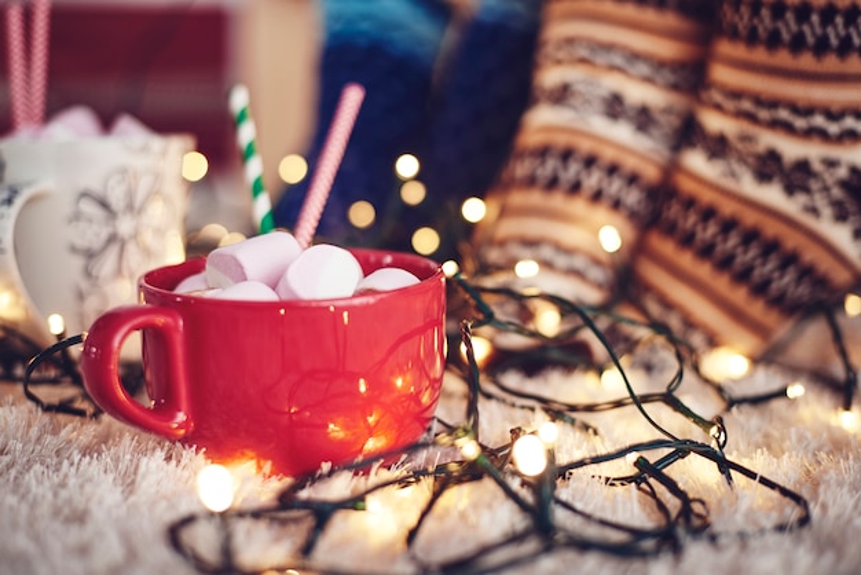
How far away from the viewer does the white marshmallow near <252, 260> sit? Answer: Approximately 0.39 m.
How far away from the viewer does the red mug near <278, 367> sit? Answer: Approximately 0.36 m.
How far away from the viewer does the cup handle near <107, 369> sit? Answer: Approximately 0.35 m.
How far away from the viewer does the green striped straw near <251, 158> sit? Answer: Approximately 0.48 m.
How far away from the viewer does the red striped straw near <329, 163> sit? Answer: Approximately 0.46 m.
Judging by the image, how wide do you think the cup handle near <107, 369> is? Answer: Approximately 0.03 m.
